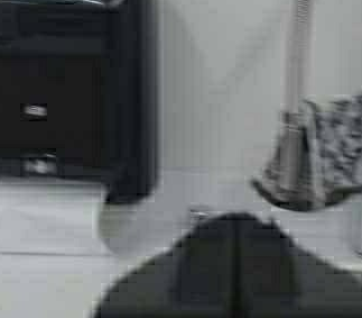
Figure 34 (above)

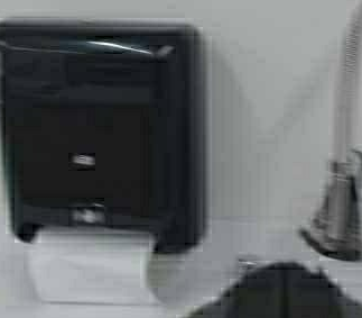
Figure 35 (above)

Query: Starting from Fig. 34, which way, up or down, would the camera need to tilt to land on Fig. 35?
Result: Up.
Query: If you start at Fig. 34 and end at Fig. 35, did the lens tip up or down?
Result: Up.
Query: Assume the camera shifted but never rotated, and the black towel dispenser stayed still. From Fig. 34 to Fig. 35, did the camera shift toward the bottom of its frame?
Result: No.
